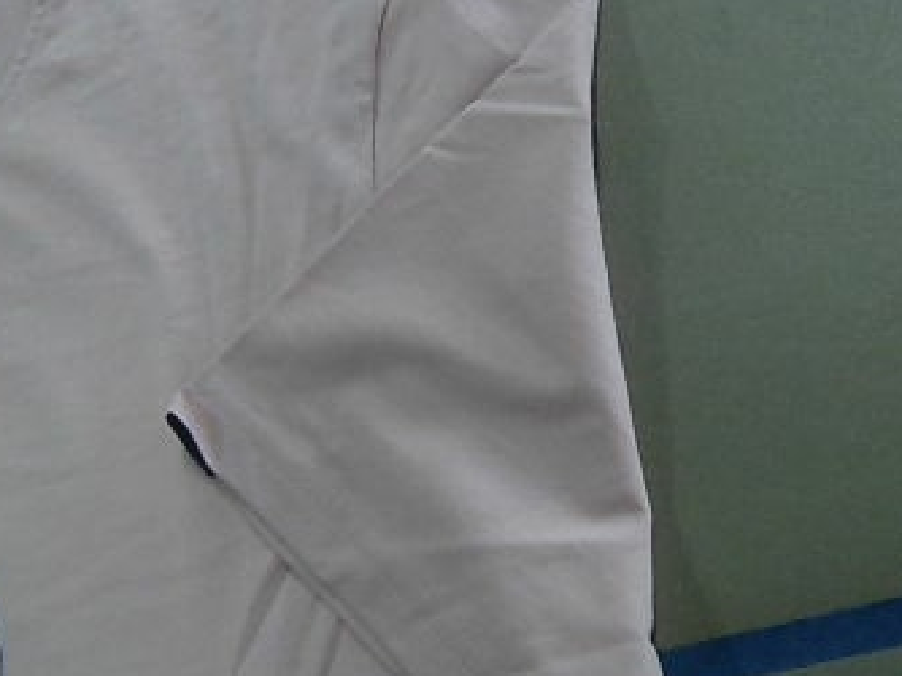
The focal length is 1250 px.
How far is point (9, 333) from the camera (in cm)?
35.5
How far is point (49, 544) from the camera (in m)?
0.332
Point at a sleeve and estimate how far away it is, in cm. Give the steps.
Location: (417, 417)
Edges: (204, 460), (628, 411)
Span in pixels = √((628 - 204)² + (460 - 411)²) = 427 px
True span ≈ 11.2 cm
Distance from the camera = focal length · true span / span in pixels = 1250 · 11.2 / 427 = 32.8 cm
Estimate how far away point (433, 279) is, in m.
0.319
